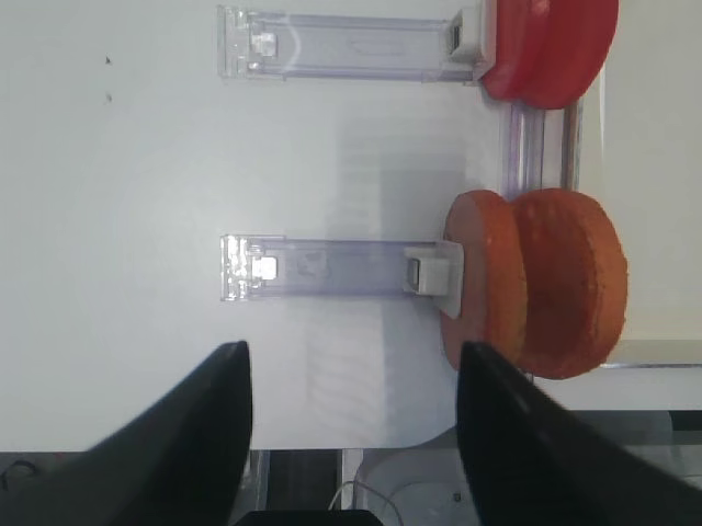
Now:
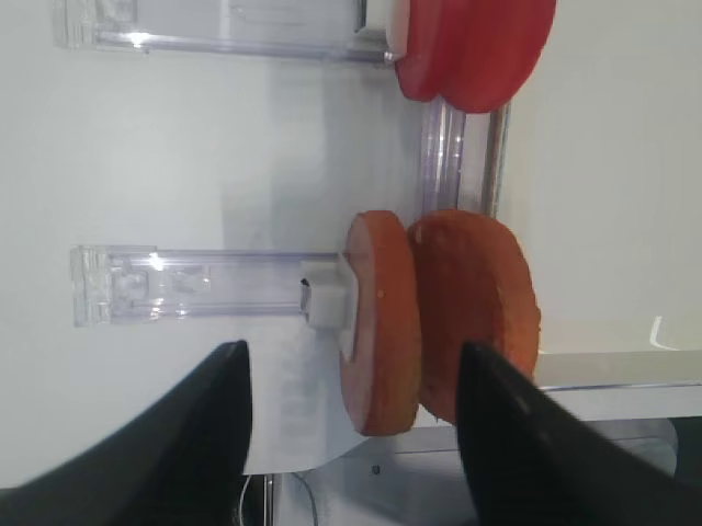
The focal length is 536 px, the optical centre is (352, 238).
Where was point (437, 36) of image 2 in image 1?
[524, 43]
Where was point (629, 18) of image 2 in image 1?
[680, 38]
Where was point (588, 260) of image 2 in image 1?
[663, 250]
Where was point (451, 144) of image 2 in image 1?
[531, 146]
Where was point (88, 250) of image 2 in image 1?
[232, 237]
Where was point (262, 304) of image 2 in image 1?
[370, 286]
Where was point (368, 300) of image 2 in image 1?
[475, 253]
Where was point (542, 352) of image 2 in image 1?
[625, 338]
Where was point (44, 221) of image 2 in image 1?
[200, 214]
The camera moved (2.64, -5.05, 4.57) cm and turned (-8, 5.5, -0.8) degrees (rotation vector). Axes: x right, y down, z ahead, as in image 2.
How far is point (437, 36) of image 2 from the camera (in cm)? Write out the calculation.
Match in image 1: (524, 43)
Lens distortion: small
With the camera's turn undone = (524, 43) rotated by (8, -5.5, 0.8) degrees = (481, -38)
Parallax in y = -38 − 36 = -74 px
Pixels from centre = -38 − 238 = -276 px
Depth = (focal length × move down − pixels from centre × move ahead) ÷ parallax = (536 × (-5.05) − (-276) × 4.57) ÷ (-74) = (-2706.8 − (-1261.32)) ÷ (-74) = -1445.48 ÷ (-74) = 19.5 cm
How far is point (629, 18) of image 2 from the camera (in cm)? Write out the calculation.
Match in image 1: (680, 38)
Lens distortion: small
With the camera's turn undone = (680, 38) rotated by (8, -5.5, 0.8) degrees = (634, -34)
Parallax in y = -34 − 18 = -52 px
Pixels from centre = -34 − 238 = -272 px
Depth = (focal length × move down − pixels from centre × move ahead) ÷ parallax = (536 × (-5.05) − (-272) × 4.57) ÷ (-52) = (-2706.8 − (-1243.04)) ÷ (-52) = -1463.76 ÷ (-52) = 28.1 cm
